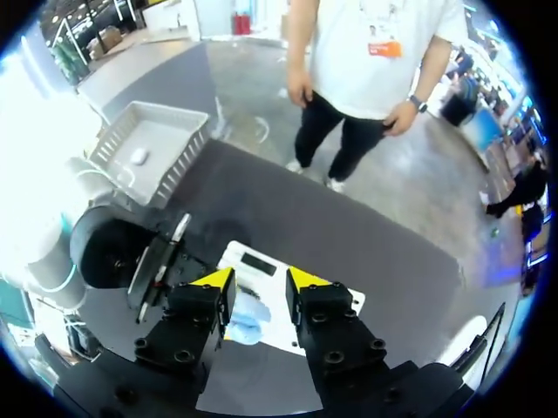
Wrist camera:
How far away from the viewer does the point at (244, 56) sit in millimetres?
1856

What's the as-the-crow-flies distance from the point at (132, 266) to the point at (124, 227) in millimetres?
45

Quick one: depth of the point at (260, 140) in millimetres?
1328

